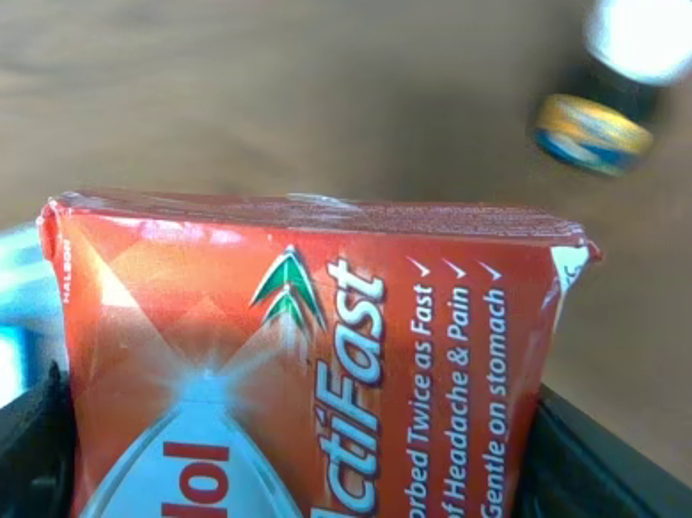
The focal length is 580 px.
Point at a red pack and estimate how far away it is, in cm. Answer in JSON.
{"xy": [307, 330], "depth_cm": 7.9}
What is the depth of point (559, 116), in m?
0.28
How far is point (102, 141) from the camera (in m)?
0.39
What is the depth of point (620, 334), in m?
0.28
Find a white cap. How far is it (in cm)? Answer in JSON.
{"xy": [650, 27], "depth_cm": 21.5}
